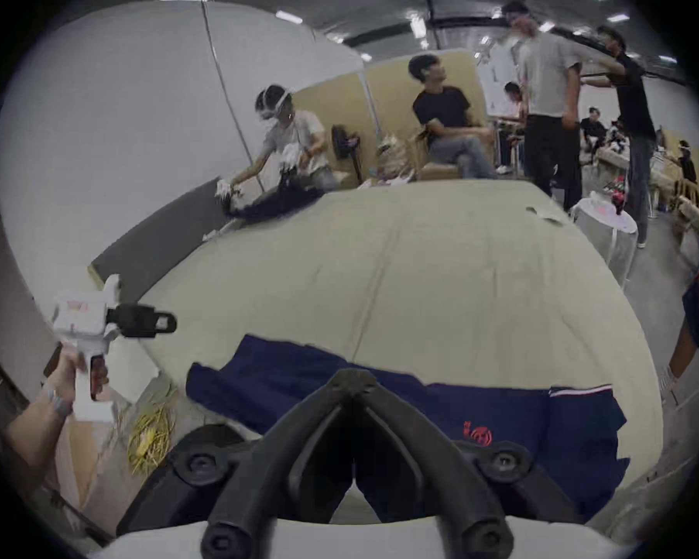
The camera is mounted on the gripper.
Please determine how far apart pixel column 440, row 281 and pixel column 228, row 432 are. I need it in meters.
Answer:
0.48 m
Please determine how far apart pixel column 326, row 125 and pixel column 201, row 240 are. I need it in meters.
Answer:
1.57 m
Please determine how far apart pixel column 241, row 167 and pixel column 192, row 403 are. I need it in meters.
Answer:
1.94 m
